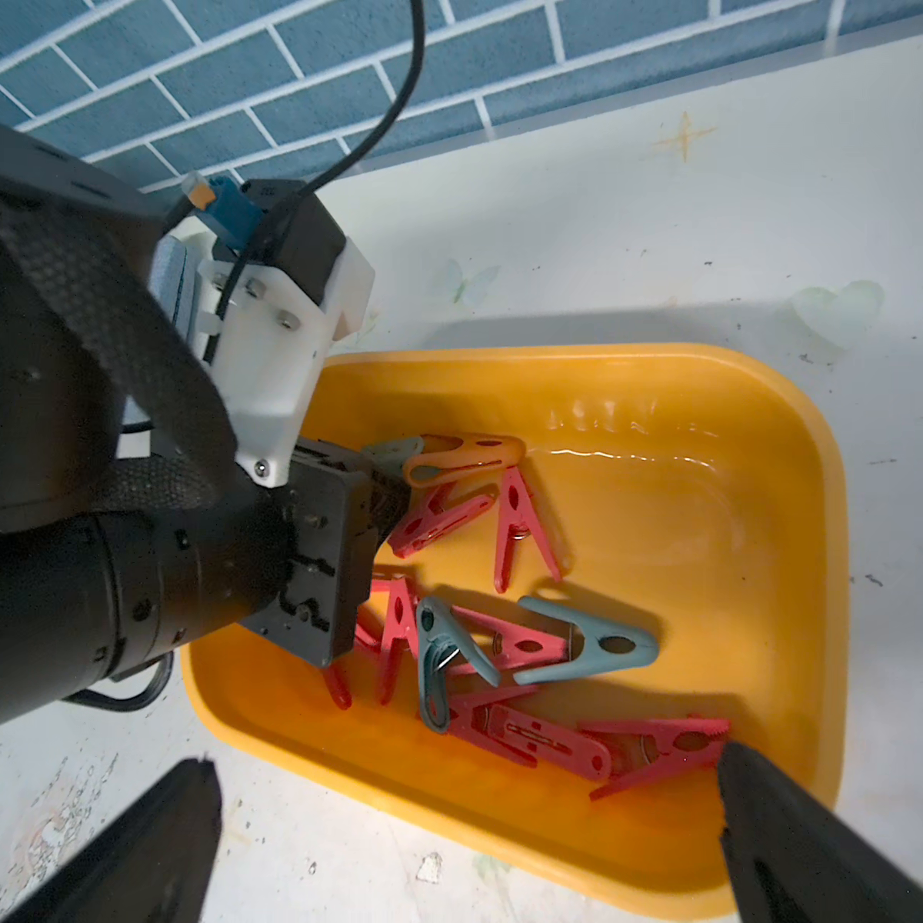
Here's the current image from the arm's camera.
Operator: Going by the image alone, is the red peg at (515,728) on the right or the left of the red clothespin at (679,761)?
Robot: Left
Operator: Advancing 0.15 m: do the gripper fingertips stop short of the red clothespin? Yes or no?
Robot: No
